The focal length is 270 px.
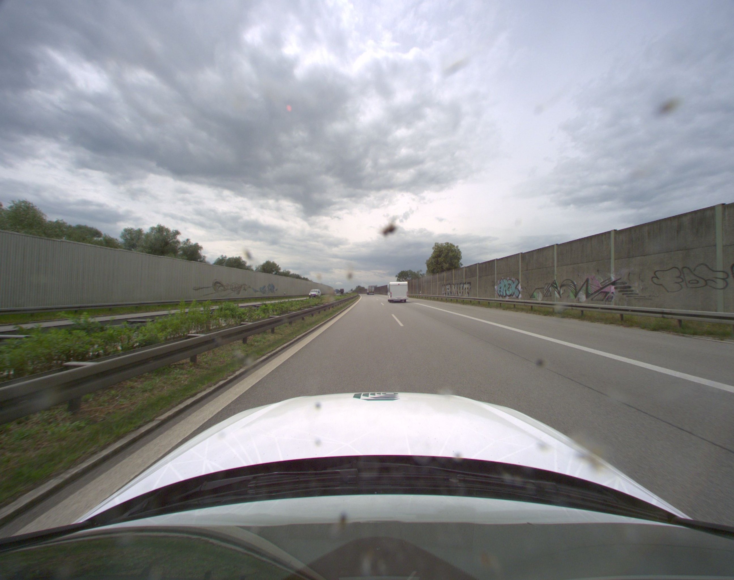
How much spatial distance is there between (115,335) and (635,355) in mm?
9823

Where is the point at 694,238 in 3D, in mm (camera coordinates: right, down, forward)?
(11982, -1853, 10221)

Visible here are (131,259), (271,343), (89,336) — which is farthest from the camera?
(131,259)

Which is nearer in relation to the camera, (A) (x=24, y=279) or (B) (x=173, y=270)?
(A) (x=24, y=279)

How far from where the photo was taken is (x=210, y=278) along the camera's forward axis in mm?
31755

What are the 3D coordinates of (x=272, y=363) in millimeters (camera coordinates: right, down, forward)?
(-2167, 1609, 5992)

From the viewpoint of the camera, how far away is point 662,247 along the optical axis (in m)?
11.4

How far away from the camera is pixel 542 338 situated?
26.6ft

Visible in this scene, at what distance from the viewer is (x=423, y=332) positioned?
982cm

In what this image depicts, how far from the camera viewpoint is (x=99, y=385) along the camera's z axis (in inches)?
118

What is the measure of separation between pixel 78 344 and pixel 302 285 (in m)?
70.6

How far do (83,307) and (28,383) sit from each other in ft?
64.9

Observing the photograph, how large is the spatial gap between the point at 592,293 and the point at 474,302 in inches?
440

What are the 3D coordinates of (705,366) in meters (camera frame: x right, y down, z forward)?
(6.14, 1.41, 5.05)

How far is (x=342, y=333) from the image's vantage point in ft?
32.9

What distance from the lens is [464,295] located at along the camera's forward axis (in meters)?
33.4

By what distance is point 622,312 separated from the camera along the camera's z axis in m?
10.6

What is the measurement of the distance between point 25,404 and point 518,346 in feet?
27.4

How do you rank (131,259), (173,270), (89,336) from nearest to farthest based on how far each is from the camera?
(89,336)
(131,259)
(173,270)

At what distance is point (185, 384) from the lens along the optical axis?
4226mm

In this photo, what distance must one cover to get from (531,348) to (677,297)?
29.7ft

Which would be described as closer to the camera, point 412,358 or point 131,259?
point 412,358

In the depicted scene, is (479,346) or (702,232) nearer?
(479,346)
